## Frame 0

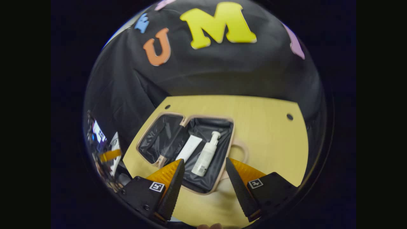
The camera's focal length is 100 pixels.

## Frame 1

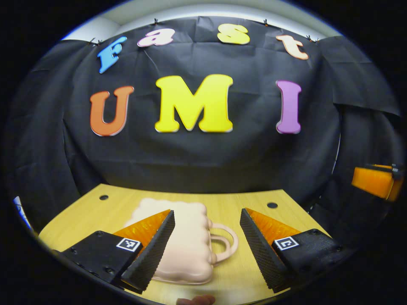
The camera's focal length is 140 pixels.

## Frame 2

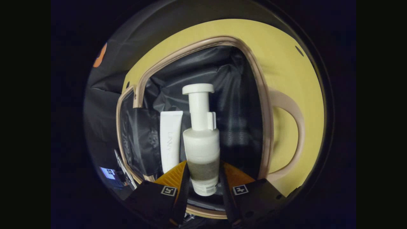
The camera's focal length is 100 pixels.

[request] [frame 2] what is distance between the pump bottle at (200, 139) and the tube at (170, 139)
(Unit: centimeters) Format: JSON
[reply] {"result_cm": 13.3}
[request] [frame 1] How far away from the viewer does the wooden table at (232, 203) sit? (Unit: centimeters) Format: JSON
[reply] {"result_cm": 53.4}
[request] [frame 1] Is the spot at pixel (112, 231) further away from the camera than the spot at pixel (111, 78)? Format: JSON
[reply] {"result": false}
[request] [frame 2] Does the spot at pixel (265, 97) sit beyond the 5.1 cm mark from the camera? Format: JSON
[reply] {"result": true}
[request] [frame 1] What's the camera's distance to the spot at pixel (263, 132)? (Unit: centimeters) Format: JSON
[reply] {"result_cm": 54.4}
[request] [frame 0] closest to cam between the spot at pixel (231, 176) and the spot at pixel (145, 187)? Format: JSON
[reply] {"result": "spot at pixel (145, 187)"}
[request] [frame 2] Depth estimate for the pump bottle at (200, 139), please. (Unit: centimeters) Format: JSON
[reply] {"result_cm": 9.3}
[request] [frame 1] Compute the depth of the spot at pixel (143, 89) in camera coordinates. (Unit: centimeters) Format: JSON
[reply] {"result_cm": 51.1}
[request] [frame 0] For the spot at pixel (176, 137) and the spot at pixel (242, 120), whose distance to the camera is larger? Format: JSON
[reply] {"result": "spot at pixel (242, 120)"}
